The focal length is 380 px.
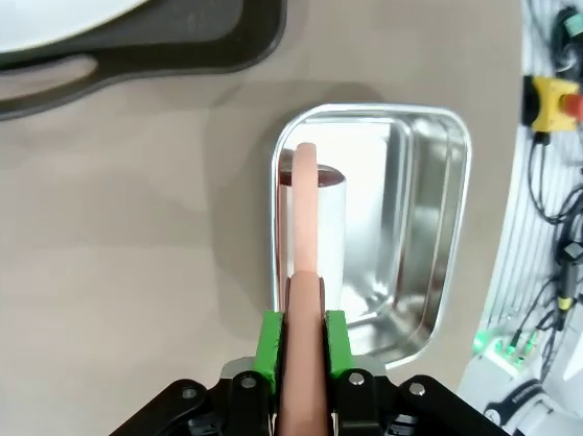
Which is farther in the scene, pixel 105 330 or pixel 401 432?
pixel 105 330

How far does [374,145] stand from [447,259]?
0.308ft

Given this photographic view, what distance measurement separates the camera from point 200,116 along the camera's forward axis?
217 mm

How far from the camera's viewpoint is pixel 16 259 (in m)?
0.204

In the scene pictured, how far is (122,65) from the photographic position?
0.173m

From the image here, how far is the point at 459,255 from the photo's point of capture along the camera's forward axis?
1.065 feet

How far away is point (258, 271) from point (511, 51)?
0.282 meters

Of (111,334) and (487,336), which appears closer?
(111,334)

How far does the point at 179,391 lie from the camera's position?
10.6 centimetres

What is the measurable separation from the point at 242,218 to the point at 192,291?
0.063 m

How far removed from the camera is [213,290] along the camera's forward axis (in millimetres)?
258

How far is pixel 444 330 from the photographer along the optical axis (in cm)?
35.4

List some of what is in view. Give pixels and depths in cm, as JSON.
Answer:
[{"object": "pink handle", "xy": [307, 217], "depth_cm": 17.6}]

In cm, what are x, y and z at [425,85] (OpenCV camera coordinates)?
(9.8, -9.9, 25.6)

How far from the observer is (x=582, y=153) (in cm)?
56.1

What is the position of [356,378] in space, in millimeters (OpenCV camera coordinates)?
(20, 50, 110)

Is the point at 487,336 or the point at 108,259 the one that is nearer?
the point at 108,259

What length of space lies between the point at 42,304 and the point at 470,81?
0.360 meters
